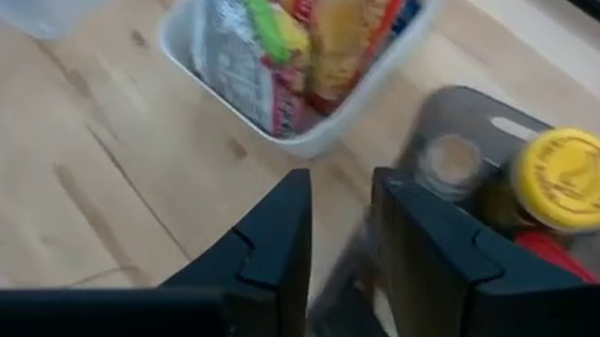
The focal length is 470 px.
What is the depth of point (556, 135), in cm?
23.2
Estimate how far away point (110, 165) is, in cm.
38.7
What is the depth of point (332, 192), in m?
0.354
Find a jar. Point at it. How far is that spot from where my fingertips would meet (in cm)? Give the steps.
Where the fingertips would meet: at (349, 194), depth: about 10.9 cm
Jar: at (560, 191), depth: about 22.2 cm
Ahead = object depth - fingertip depth = 22.2 - 10.9 = 11.3 cm
Right of the fingertips: about 11.2 cm
Down from the fingertips: about 1.8 cm
Distance = sqrt(ahead^2 + right^2 + down^2) = sqrt(11.3^2 + 11.2^2 + 1.8^2) = 16.0 cm
